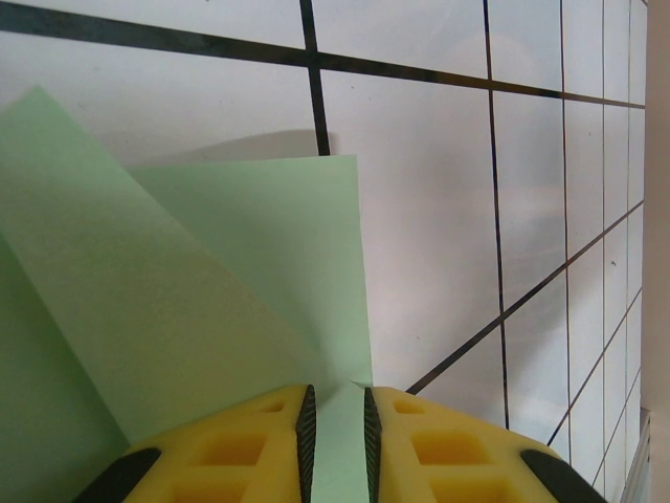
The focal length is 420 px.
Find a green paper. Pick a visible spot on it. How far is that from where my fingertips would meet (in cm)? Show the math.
Where the fingertips would meet: at (339, 404), depth ≈ 9.4 cm
Green paper: at (175, 343), depth ≈ 7.3 cm
Forward = object depth - fingertip depth = 7.3 - 9.4 = -2.1 cm
Right of the fingertips ≈ -2.9 cm
Down from the fingertips ≈ -1.8 cm
Straight-line distance = √(forward² + right² + down²) = √((-2.1)² + (-2.9)² + (-1.8)²) = 4.0 cm
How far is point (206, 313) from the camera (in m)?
0.08
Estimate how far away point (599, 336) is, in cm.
32.9
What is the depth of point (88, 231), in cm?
6.3
